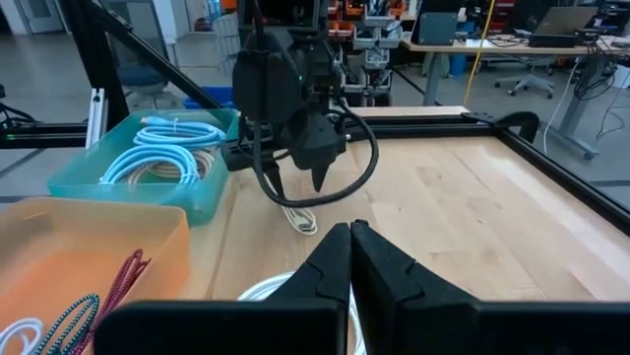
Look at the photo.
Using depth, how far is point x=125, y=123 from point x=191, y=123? Approximately 0.106 metres
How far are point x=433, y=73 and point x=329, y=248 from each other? Approximately 2.667 metres
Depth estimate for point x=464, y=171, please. Approximately 0.518 metres
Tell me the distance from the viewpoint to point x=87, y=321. Approximately 0.274 metres
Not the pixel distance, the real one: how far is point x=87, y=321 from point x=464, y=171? Approximately 0.523 metres
